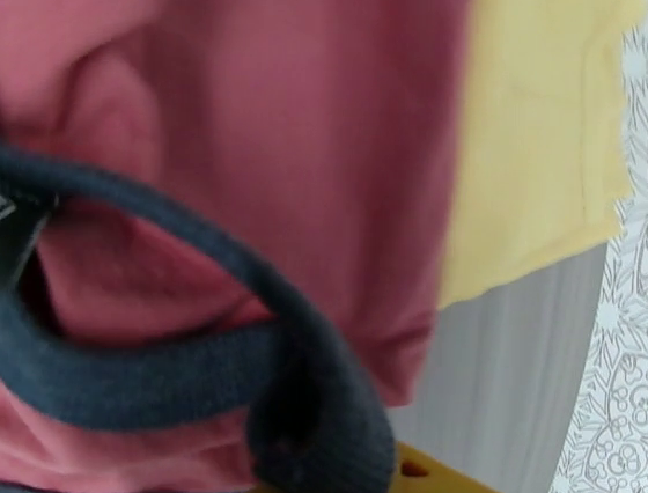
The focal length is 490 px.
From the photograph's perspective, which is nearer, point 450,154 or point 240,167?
point 240,167

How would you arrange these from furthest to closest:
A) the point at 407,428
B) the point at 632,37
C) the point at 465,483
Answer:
the point at 632,37, the point at 407,428, the point at 465,483

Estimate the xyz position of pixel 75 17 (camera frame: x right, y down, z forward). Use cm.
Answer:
(-6.1, -5.3, 9.4)

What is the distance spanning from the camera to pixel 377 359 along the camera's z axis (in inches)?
8.70

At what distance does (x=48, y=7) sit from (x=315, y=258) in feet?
0.450

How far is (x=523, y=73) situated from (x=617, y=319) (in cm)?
31.6

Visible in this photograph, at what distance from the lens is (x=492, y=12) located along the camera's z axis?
0.194 metres

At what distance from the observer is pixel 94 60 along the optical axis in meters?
0.105

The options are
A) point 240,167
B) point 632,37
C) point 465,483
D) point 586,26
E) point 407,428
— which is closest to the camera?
point 465,483

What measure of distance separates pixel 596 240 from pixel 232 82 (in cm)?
30.5

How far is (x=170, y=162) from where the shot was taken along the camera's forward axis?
153 millimetres

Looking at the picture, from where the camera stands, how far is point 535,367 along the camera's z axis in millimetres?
363

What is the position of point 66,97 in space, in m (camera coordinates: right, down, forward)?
(-0.064, -0.035, 0.103)

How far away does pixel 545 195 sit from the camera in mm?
258

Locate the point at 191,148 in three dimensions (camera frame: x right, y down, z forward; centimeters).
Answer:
(-4.5, -3.2, 15.8)

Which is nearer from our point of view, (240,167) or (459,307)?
(240,167)

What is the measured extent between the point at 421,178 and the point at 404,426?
0.164 m

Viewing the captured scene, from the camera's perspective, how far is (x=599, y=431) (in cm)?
44.4

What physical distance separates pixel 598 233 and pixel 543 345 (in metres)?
0.101

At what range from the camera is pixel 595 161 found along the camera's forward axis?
11.37 inches

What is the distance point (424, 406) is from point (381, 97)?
0.637ft

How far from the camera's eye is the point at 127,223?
93 millimetres

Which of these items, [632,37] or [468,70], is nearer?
[468,70]
